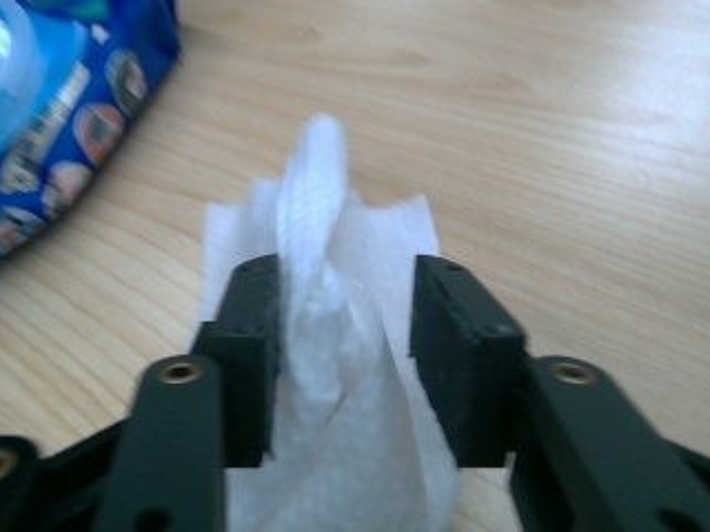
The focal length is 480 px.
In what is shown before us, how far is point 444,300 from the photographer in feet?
0.278

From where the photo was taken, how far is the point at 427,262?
0.097 m

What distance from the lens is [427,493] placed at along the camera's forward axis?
92 mm

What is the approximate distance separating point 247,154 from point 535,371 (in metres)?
0.131

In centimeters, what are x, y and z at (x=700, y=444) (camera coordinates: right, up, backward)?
(7.7, -4.0, -11.5)

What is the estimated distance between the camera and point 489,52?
194 mm

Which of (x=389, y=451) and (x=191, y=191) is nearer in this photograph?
(x=389, y=451)

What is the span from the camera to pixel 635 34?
0.195 meters

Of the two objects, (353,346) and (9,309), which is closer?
(353,346)

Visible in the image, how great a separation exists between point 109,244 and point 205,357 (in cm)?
10.4

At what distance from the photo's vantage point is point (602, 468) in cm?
5.3

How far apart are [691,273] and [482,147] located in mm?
69

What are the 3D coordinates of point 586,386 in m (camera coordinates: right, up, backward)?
(0.031, -0.016, -0.068)

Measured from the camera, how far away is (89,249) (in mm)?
151

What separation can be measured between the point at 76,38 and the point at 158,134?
45 millimetres

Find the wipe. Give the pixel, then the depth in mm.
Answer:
[320,222], 119 mm

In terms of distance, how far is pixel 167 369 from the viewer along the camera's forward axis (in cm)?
6.5

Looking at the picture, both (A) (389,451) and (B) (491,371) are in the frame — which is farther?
(A) (389,451)
